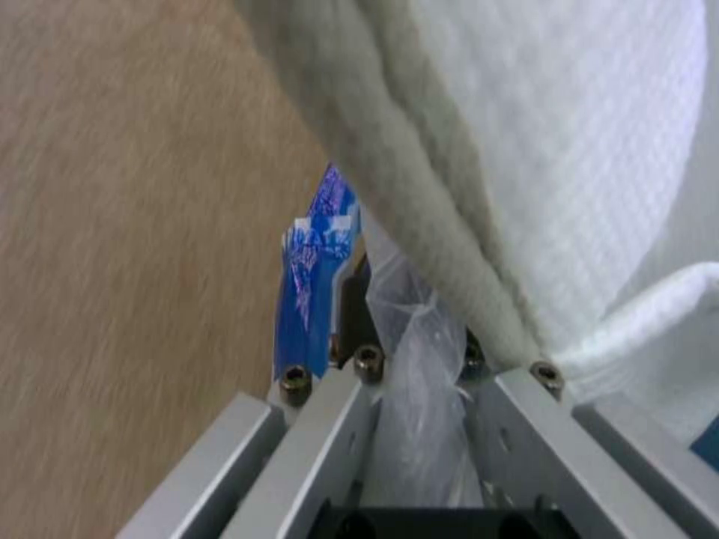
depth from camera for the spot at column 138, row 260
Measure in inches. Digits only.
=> 13.0
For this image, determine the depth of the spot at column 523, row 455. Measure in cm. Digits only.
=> 7.8
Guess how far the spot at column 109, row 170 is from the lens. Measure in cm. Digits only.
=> 34.1
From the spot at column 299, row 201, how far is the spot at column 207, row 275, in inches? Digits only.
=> 4.2
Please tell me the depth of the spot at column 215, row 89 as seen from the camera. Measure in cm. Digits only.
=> 38.9
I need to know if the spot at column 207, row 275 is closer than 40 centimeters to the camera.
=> yes
